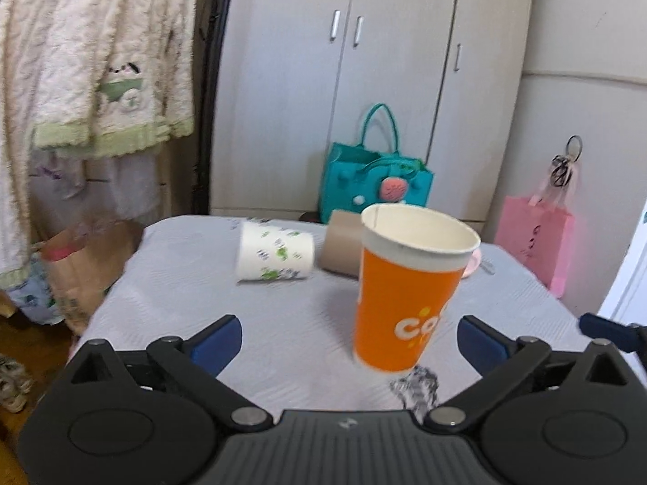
which way should the pink bag at [534, 228] move sideways to be horizontally centered in the image? one word please.
left

Does the width of the white leaf-print paper cup exceed 2.8 cm?
Yes.

In this photo, which way must the teal bag at [358, 179] travel vertically to reach the white leaf-print paper cup: up or down?
down

Which direction, right or left, would a robot push the pink bag at [534, 228] to get it to the white leaf-print paper cup?
left

